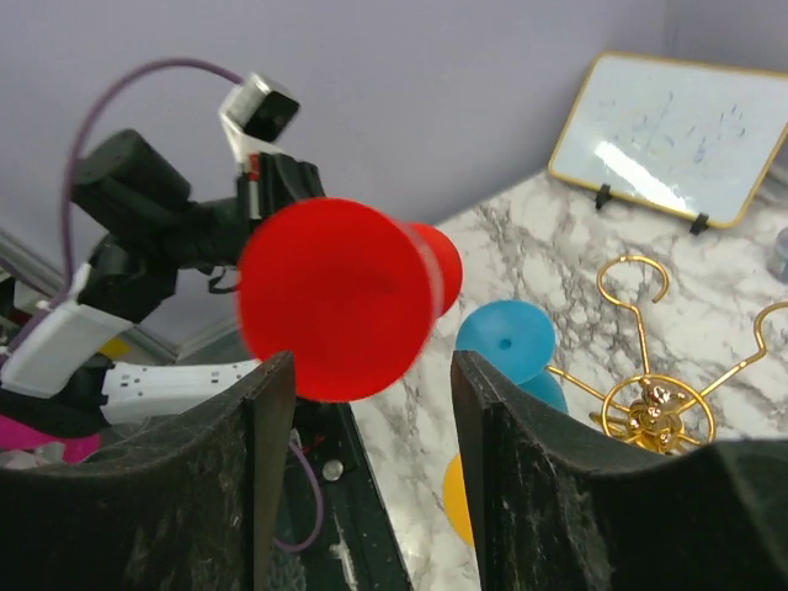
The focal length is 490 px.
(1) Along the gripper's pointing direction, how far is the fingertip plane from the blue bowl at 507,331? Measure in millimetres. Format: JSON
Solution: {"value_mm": 136}
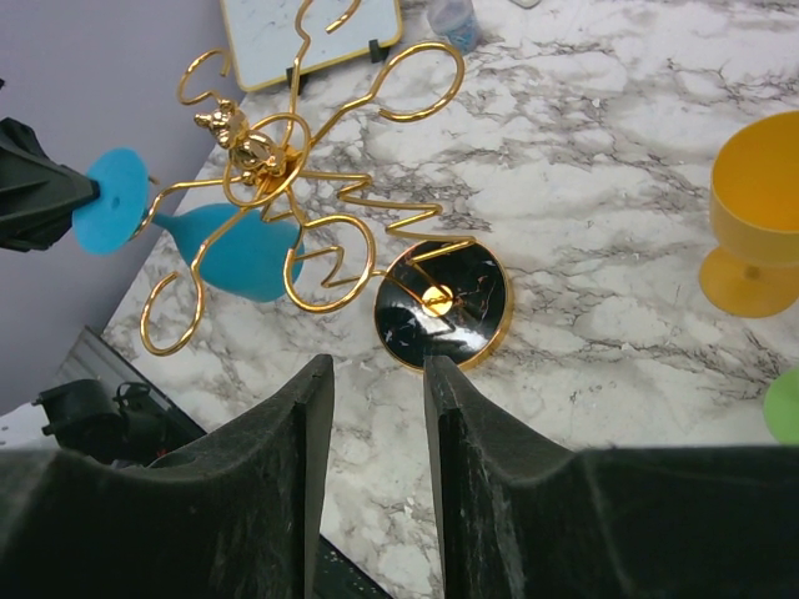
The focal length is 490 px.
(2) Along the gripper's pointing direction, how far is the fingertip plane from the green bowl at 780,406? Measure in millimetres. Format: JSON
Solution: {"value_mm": 93}
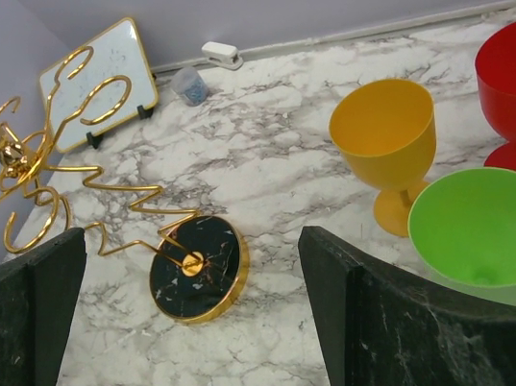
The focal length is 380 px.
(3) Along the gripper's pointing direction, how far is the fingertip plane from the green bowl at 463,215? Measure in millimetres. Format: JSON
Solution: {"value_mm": 78}
